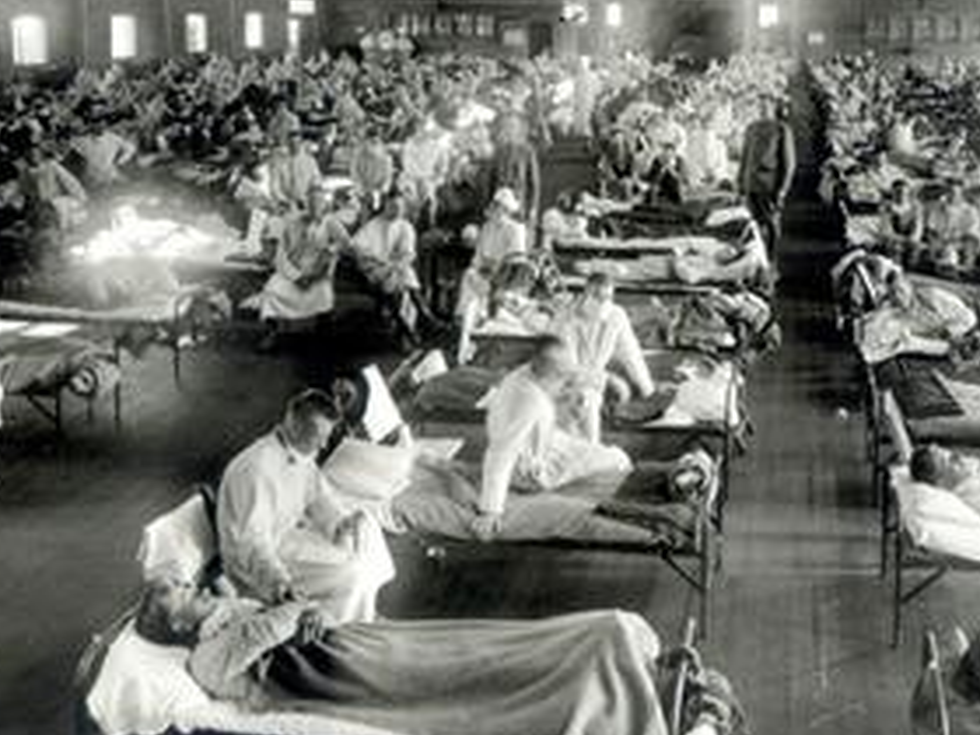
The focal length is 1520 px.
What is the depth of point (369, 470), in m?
6.582
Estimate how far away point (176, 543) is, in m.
5.320
